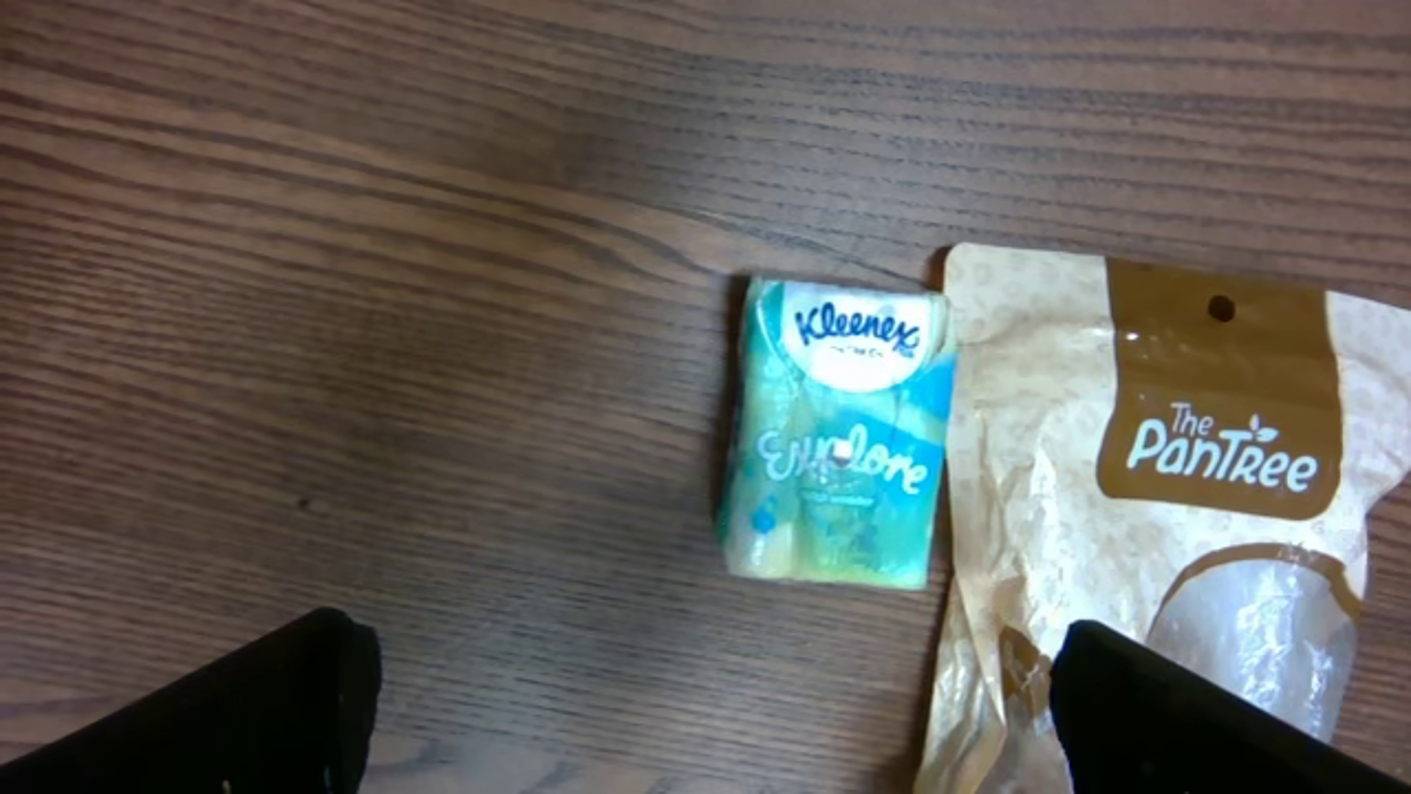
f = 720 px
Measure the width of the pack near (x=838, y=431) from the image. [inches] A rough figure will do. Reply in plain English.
In reality, the pack near (x=838, y=431) is 2 in wide.
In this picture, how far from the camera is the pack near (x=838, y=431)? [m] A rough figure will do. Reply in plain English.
In camera coordinates, the pack near (x=838, y=431) has a depth of 0.17 m.
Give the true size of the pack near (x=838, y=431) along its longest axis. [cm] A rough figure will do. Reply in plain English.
The estimated length of the pack near (x=838, y=431) is 7 cm.
